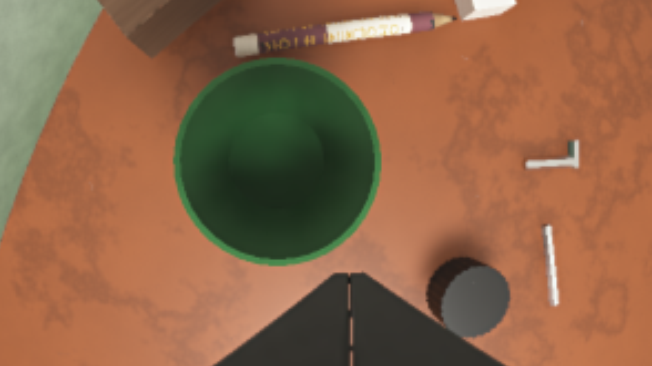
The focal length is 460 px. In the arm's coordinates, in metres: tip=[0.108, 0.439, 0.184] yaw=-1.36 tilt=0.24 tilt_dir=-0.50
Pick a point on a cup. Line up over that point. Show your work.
Cup: at (278, 163)
Going straight down, the gripper lands at: (312, 229)
Error right in the image ≈ -0.020 m
Error up in the image ≈ 0.041 m
Image right, in the arm's axes = (cos(yaw), sin(yaw)) = (cos(-1.36), sin(-1.36)) = (0.209, -0.978)
Image up, in the arm's axes = (-sin(yaw), cos(yaw)) = (0.978, 0.209)
Move = error right · image right + error up · image up = -0.020 · (0.209, -0.978) + 0.041 · (0.978, 0.209) = (0.036, 0.028) m
Target = tip + move = (0.108, 0.439) + (0.036, 0.028) = (0.144, 0.467) m
Length of the move = √(0.036² + 0.028²) = 0.046 m
Lined up to begin with (within 0.02 m)? 0.046 ≥ 0.02, so no
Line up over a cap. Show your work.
Cap: at (469, 296)
Going straight down, the gripper lands at: (312, 229)
Error right in the image ≈ 0.090 m
Error up in the image ≈ -0.044 m
Image right, in the arm's axes = (cos(yaw), sin(yaw)) = (cos(-1.36), sin(-1.36)) = (0.209, -0.978)
Image up, in the arm's axes = (-sin(yaw), cos(yaw)) = (0.978, 0.209)
Move = error right · image right + error up · image up = 0.090 · (0.209, -0.978) + (-0.044) · (0.978, 0.209) = (-0.024, -0.097) m
Target = tip + move = (0.108, 0.439) + (-0.024, -0.097) = (0.084, 0.342) m
Length of the move = √((-0.024)² + (-0.097)²) = 0.100 m
Lined up to begin with (within 0.02 m)? 0.100 ≥ 0.02, so no
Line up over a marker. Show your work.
Marker: at (338, 32)
Going straight down, the gripper lands at: (312, 229)
Error right in the image ≈ 0.017 m
Error up in the image ≈ 0.119 m
Image right, in the arm's axes = (cos(yaw), sin(yaw)) = (cos(-1.36), sin(-1.36)) = (0.209, -0.978)
Image up, in the arm's axes = (-sin(yaw), cos(yaw)) = (0.978, 0.209)
Move = error right · image right + error up · image up = 0.017 · (0.209, -0.978) + 0.119 · (0.978, 0.209) = (0.120, 0.008) m
Target = tip + move = (0.108, 0.439) + (0.120, 0.008) = (0.228, 0.447) m
Length of the move = √(0.120² + 0.008²) = 0.120 m
Lined up to begin with (within 0.02 m)? 0.120 ≥ 0.02, so no
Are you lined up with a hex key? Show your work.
Hex key: at (555, 163)
Going straight down, the gripper lands at: (312, 229)
Error right in the image ≈ 0.168 m
Error up in the image ≈ 0.033 m
Image right, in the arm's axes = (cos(yaw), sin(yaw)) = (cos(-1.36), sin(-1.36)) = (0.209, -0.978)
Image up, in the arm's axes = (-sin(yaw), cos(yaw)) = (0.978, 0.209)
Move = error right · image right + error up · image up = 0.168 · (0.209, -0.978) + 0.033 · (0.978, 0.209) = (0.067, -0.157) m
Target = tip + move = (0.108, 0.439) + (0.067, -0.157) = (0.175, 0.282) m
Length of the move = √(0.067² + (-0.157)²) = 0.171 m
Lined up (within 0.02 m)? 0.171 ≥ 0.02, so no
